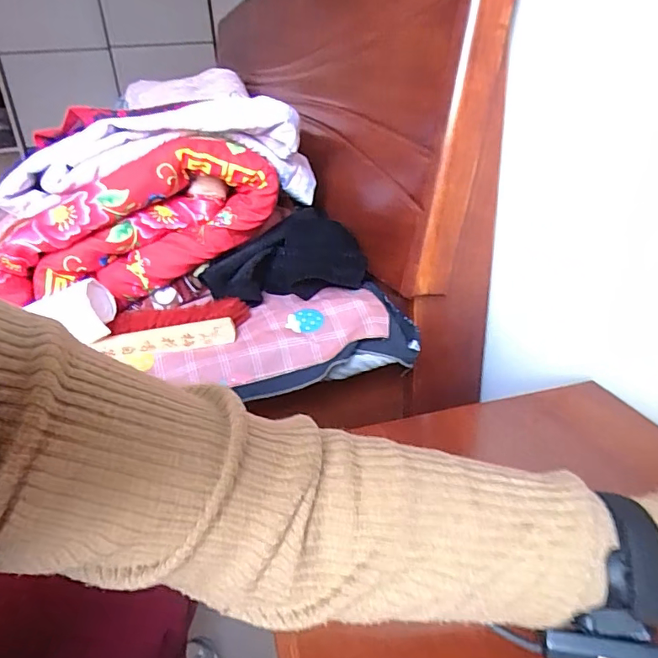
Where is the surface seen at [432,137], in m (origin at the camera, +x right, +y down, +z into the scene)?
(0.131, -0.242, 0.628)

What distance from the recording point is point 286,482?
237mm

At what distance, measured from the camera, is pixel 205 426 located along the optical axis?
0.753ft

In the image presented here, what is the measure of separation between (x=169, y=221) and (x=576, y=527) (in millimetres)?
652

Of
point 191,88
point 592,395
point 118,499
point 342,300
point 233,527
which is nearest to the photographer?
point 118,499

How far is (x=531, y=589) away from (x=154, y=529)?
18.8cm

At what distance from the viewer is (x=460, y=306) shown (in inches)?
28.25

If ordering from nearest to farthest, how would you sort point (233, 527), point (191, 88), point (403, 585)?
1. point (233, 527)
2. point (403, 585)
3. point (191, 88)

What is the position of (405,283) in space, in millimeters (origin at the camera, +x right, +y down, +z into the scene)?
(102, -60, 666)

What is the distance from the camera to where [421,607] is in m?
0.249

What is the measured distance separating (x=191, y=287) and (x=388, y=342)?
0.327 metres

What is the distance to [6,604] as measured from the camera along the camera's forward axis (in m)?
0.394

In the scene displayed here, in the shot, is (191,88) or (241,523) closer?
(241,523)

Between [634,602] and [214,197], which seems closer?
[634,602]

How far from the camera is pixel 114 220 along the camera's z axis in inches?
27.04

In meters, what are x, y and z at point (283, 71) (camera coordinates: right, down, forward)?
(-0.120, -0.683, 1.321)

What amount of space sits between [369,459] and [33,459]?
155 millimetres

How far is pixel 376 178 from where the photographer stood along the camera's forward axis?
31.67 inches

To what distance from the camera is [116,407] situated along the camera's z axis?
0.211m

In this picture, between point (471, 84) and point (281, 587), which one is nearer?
point (281, 587)

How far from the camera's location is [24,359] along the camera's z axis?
0.197 metres

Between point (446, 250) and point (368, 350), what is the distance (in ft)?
0.560

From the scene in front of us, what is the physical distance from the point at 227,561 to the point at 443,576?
106 millimetres
